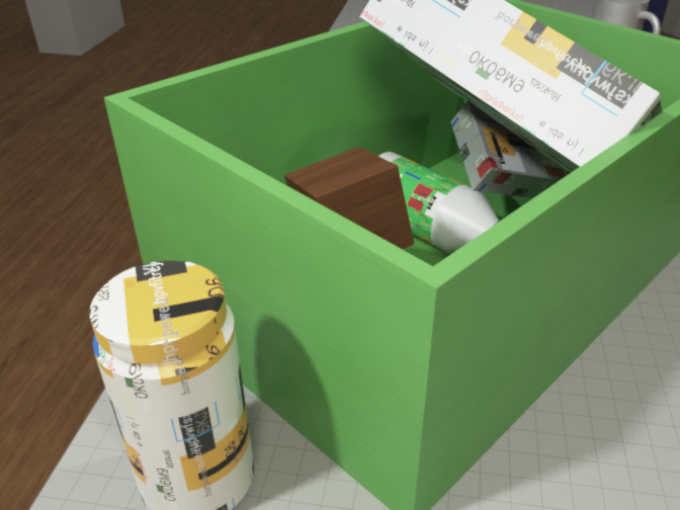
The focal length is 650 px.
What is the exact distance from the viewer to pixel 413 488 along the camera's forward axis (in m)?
0.335

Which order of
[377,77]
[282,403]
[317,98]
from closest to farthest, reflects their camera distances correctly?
[282,403], [317,98], [377,77]

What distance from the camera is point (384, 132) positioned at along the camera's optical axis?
0.597m

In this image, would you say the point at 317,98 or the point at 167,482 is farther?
the point at 317,98

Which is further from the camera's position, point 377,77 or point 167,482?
point 377,77

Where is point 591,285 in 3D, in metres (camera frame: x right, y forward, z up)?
(0.160, 0.406, -0.020)

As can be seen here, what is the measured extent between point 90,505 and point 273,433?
0.355 ft

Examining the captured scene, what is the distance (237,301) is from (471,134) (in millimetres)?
256

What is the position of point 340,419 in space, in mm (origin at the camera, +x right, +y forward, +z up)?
(0, 362, -91)

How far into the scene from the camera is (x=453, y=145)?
2.269 feet

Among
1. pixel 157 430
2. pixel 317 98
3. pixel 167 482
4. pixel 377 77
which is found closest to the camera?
pixel 157 430

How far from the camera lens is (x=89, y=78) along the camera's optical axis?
250.7 cm

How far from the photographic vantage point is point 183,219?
15.65 inches

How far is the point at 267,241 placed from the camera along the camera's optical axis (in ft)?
1.101

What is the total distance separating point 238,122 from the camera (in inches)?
18.65

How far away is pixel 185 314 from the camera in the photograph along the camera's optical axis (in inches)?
11.47

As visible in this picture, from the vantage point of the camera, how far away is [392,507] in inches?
14.25

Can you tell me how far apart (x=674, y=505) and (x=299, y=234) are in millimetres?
266

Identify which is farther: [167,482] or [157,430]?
[167,482]

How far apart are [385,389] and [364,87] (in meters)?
0.316

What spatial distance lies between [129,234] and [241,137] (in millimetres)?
1274

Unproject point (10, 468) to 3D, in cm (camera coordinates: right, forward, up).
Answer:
(-54.7, 111.7, -35.4)

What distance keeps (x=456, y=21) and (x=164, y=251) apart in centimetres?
24.4
